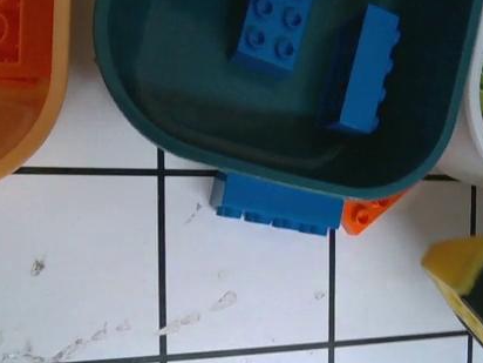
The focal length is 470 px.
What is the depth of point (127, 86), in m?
0.23
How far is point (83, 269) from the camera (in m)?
0.24
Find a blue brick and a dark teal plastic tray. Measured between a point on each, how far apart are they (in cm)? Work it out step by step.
Blue brick: at (362, 62), depth ~ 23.6 cm
Dark teal plastic tray: at (168, 26), depth ~ 24.0 cm
Difference in the image plane ~ 10.2 cm
Depth difference = 24.0 - 23.6 = 0.4 cm
Total distance = sqrt(difference in the image plane**2 + depth difference**2) = sqrt(10.2**2 + 0.4**2) = 10.2 cm
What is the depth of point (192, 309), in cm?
25.4
